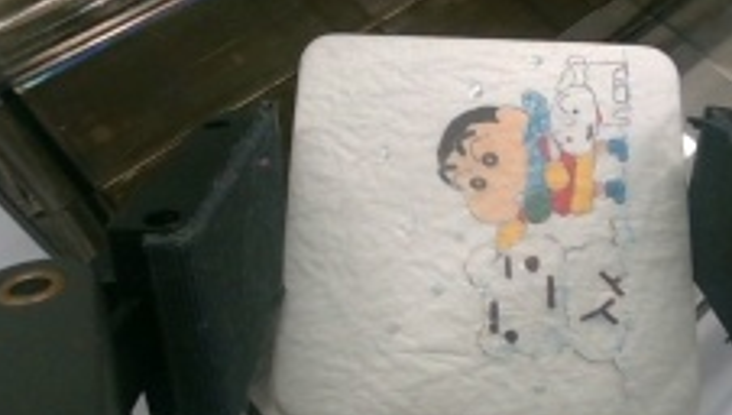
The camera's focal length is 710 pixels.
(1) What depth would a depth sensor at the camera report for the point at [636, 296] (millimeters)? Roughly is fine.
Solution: 85 mm.
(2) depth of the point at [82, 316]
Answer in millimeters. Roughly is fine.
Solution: 68 mm.
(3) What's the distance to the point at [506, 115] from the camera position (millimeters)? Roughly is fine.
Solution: 93 mm.
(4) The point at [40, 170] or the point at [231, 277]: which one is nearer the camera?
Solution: The point at [231, 277].
